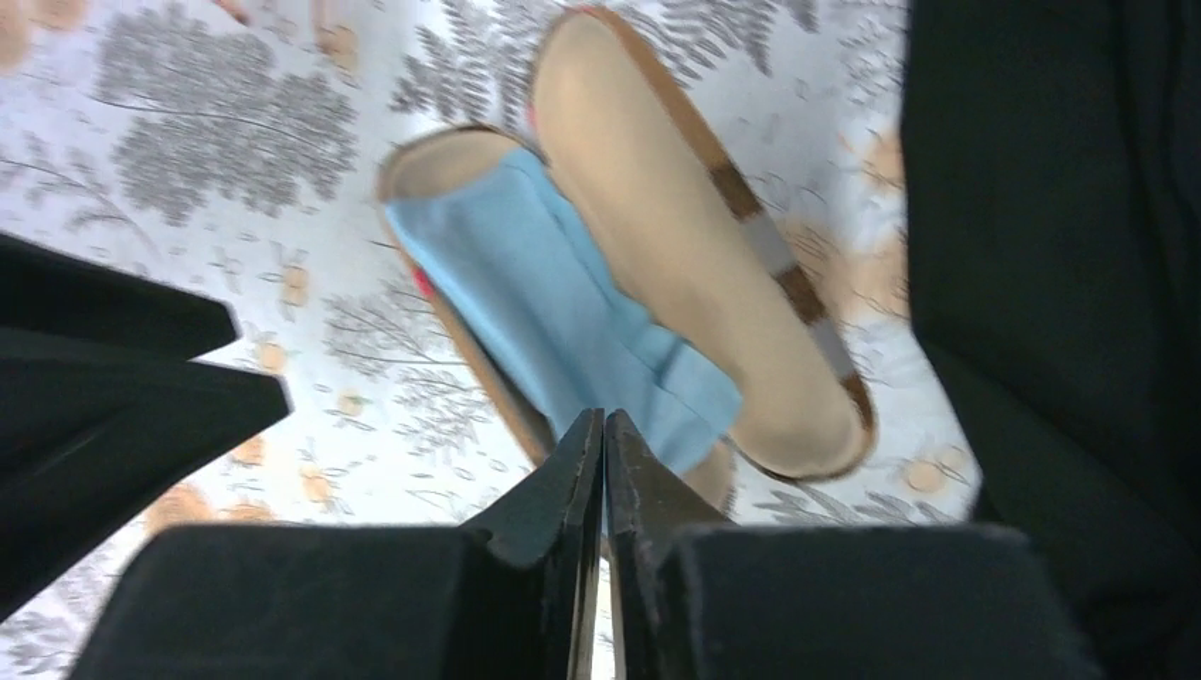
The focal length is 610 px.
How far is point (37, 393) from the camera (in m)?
0.106
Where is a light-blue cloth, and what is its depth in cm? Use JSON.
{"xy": [493, 237], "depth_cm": 20.3}
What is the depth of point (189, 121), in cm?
25.8
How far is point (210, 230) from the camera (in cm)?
26.1
